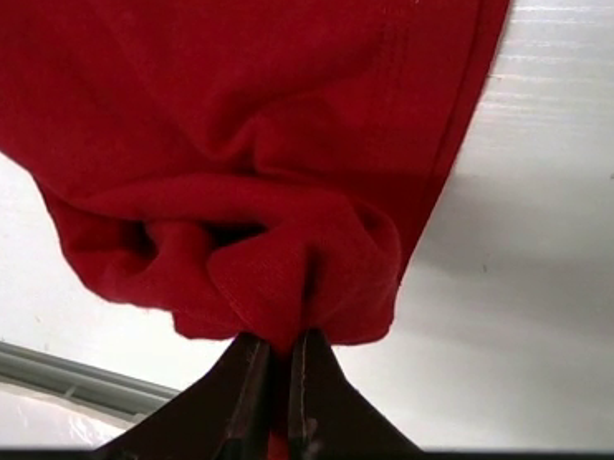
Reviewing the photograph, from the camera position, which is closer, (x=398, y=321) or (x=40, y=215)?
(x=398, y=321)

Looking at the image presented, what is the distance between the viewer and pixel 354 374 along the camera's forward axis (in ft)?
0.861

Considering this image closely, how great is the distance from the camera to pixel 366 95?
192 millimetres

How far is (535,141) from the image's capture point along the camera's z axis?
0.186 meters

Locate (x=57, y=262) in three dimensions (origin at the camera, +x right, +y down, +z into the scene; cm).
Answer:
(-11.9, 1.6, 31.0)

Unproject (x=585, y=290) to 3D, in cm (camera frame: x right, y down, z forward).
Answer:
(8.7, 1.9, 20.1)

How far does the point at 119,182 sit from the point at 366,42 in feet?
0.332

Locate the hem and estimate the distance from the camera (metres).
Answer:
[275, 297], 0.140 metres

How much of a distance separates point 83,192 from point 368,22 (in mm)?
121

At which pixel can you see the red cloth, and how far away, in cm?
(196, 62), 20.7 cm

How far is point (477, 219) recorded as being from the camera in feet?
0.675

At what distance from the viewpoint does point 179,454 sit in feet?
0.242

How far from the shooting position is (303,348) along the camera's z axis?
0.123m

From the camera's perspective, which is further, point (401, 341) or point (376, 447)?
point (401, 341)

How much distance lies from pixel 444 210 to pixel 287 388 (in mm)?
102

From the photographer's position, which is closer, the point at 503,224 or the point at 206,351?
the point at 503,224

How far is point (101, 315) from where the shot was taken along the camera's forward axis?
31.5cm

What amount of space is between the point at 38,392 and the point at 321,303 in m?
0.294

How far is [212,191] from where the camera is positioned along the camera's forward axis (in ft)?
0.651
